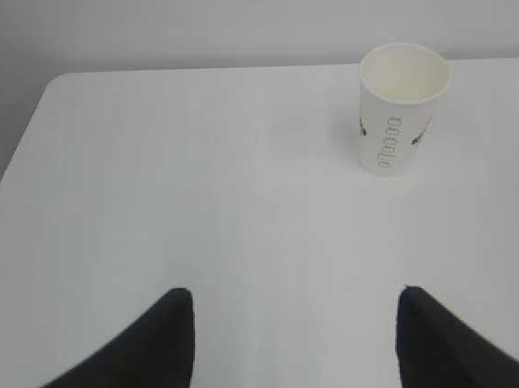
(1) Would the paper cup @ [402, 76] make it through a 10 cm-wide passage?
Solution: yes
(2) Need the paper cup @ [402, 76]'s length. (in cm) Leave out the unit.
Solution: 12.8
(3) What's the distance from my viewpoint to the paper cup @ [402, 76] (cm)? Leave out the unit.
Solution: 46.8
